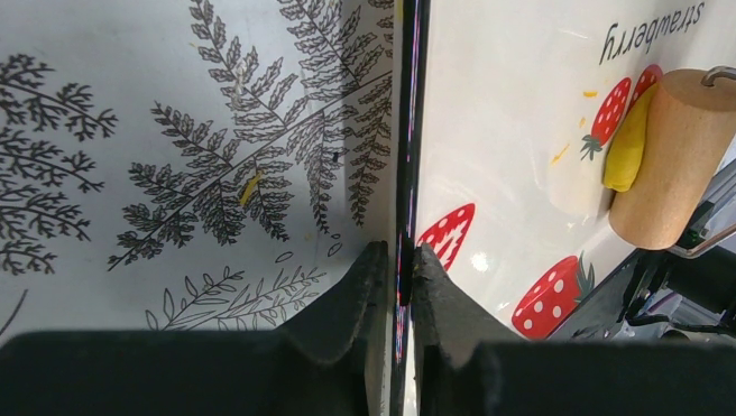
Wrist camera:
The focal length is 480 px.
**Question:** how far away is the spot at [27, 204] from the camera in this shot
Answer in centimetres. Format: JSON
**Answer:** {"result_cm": 8.3}

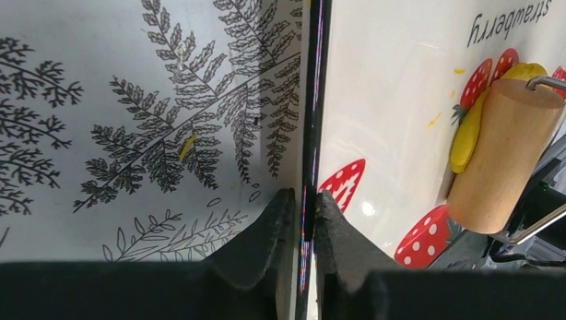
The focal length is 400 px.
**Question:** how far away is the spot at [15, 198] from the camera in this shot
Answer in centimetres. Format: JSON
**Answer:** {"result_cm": 8.8}

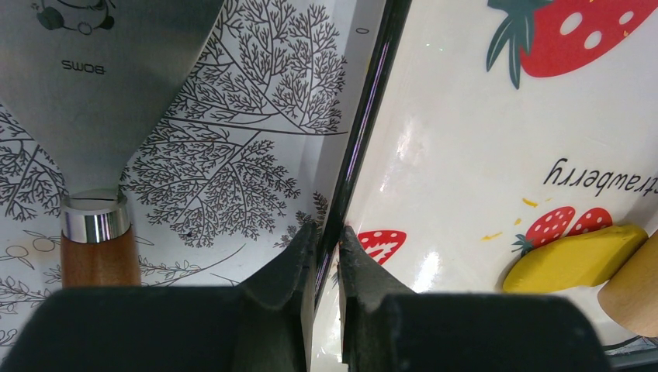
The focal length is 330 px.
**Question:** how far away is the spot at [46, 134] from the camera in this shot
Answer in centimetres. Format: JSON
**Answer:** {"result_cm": 10.2}

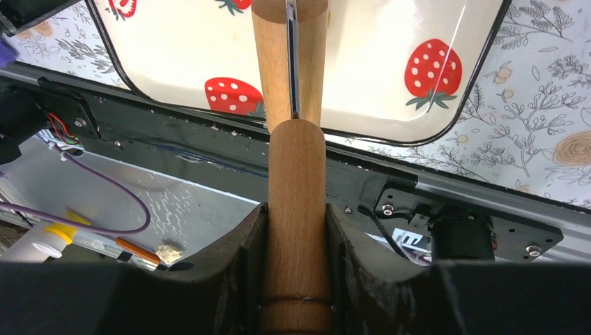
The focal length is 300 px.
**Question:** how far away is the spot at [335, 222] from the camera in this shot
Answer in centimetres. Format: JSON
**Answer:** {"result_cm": 11.2}

